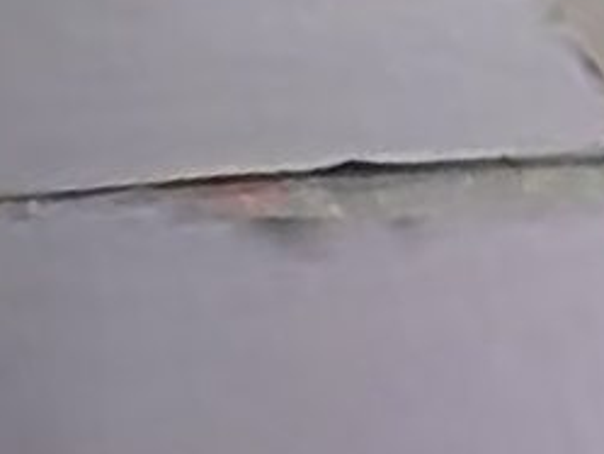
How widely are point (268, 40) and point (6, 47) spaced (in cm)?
20.0

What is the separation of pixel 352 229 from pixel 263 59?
228mm

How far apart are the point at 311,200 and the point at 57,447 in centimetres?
24.7

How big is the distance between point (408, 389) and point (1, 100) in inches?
15.23

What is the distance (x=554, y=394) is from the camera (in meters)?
0.865

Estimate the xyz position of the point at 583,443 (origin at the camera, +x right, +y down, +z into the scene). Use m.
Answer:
(0.141, 0.109, 0.834)

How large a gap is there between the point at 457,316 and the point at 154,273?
178mm

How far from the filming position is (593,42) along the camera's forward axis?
1.200 m

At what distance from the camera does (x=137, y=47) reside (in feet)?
3.997

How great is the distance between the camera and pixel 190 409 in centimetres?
87.3

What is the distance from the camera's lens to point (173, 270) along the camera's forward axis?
97.6 cm

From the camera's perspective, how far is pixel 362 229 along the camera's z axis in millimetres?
1006

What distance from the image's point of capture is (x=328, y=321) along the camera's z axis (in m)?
0.926

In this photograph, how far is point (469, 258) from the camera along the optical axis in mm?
977

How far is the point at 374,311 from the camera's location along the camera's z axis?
0.933m

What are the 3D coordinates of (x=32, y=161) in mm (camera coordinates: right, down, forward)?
(-174, -44, 1124)

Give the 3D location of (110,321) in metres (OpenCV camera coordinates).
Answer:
(-0.103, 0.051, 0.942)
